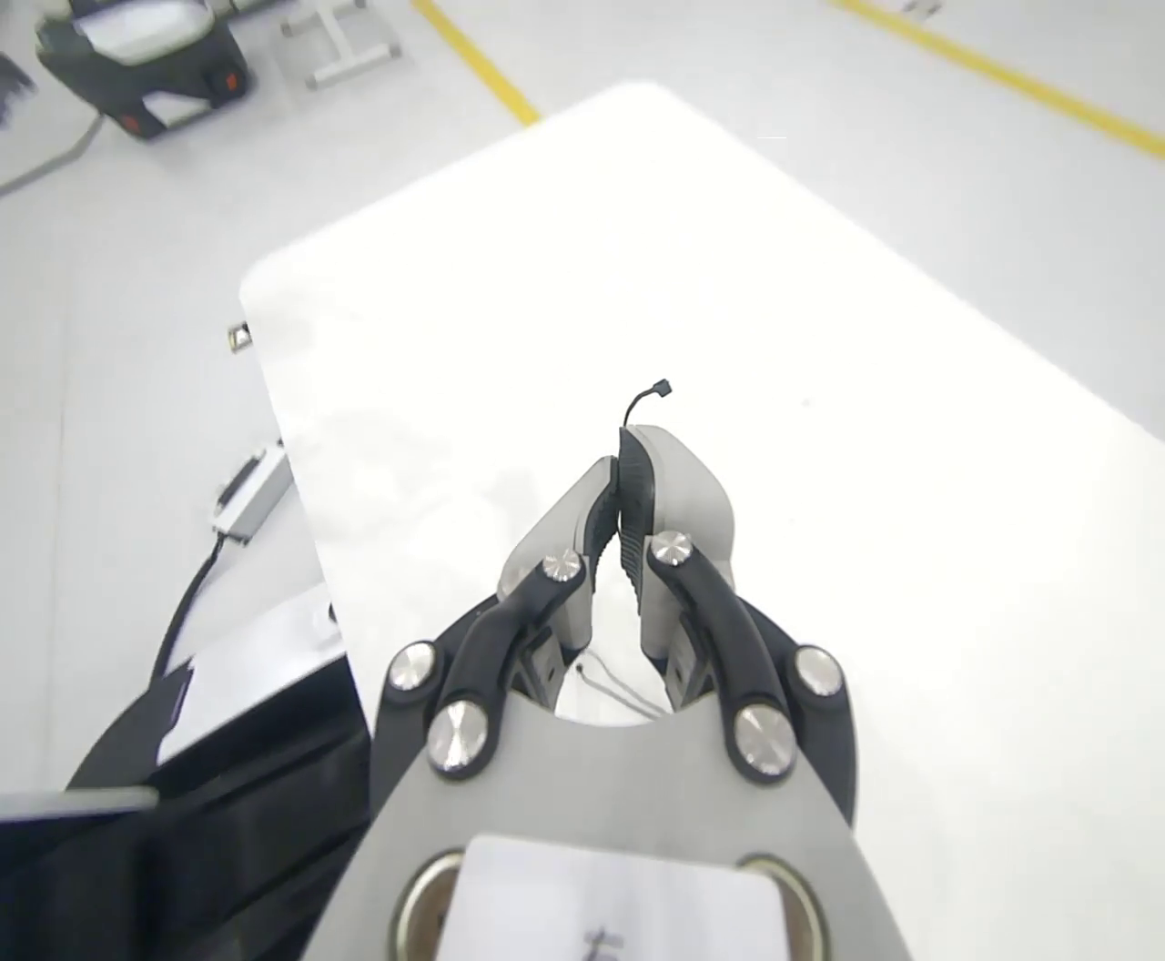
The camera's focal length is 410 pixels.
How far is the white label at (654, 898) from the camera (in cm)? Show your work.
Real size ≈ 3.6 cm
Endpoints: (453, 898), (780, 898)
Size in pixels = 780 − 453 = 327 px
Distance from the camera = focal length × real size / size in pixels = 410 × 3.6 / 327 = 4.5 cm
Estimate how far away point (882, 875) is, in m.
0.226
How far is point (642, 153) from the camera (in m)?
0.490
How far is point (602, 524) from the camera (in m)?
0.108
